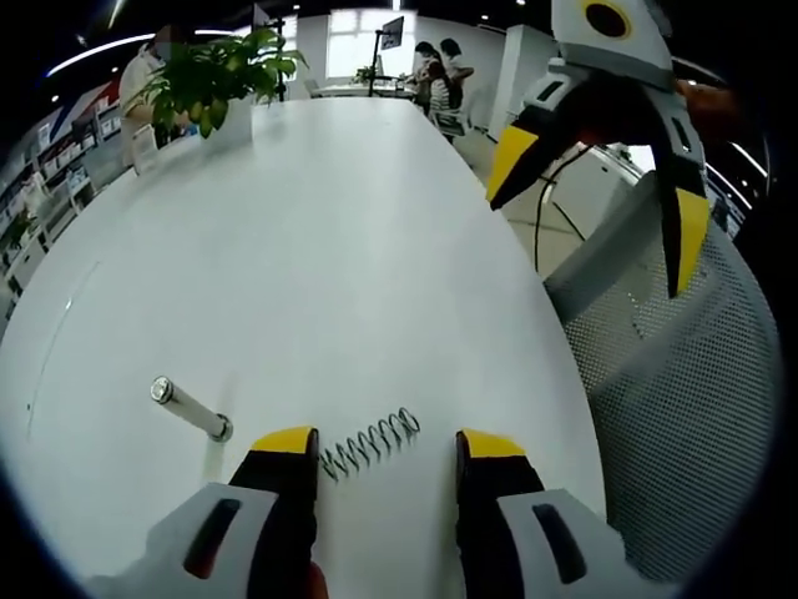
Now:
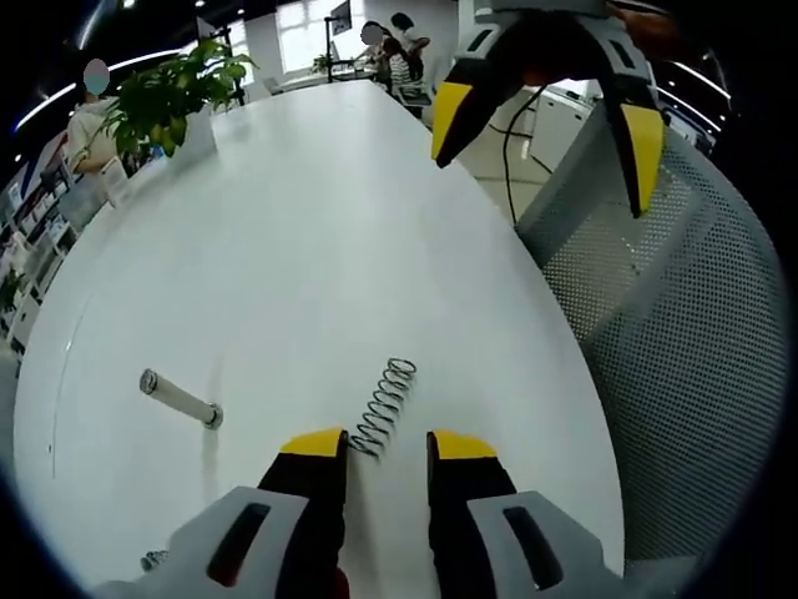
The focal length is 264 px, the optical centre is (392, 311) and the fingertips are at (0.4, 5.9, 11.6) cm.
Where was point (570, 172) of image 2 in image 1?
[608, 237]
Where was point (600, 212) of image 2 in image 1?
[627, 278]
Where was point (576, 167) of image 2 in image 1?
[616, 233]
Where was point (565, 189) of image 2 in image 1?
[601, 252]
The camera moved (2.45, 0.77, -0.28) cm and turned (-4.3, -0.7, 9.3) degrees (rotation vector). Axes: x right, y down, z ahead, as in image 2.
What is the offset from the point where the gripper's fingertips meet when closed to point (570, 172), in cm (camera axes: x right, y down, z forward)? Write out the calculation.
Match in image 1: (608, 237)
Lens distortion: too large to triangulate
Depth by eye ~ 15.8 cm
Right of the camera ~ 14.6 cm
Down from the camera ~ -11.4 cm
Offset = (right, down, depth) - fingertips = (14.6, -11.4, 15.8) - (0.4, 5.9, 11.6) = (14.2, -17.3, 4.2) cm
Between the fingers? no
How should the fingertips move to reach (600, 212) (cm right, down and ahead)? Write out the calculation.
Match in image 1: (627, 278)
Lens distortion: too large to triangulate
Depth by eye ~ 15.3 cm
Right of the camera ~ 16.8 cm
Down from the camera ~ -8.0 cm
Offset = (right, down, depth) - fingertips = (16.8, -8.0, 15.3) - (0.4, 5.9, 11.6) = (16.4, -13.9, 3.7) cm
Between the fingers? no
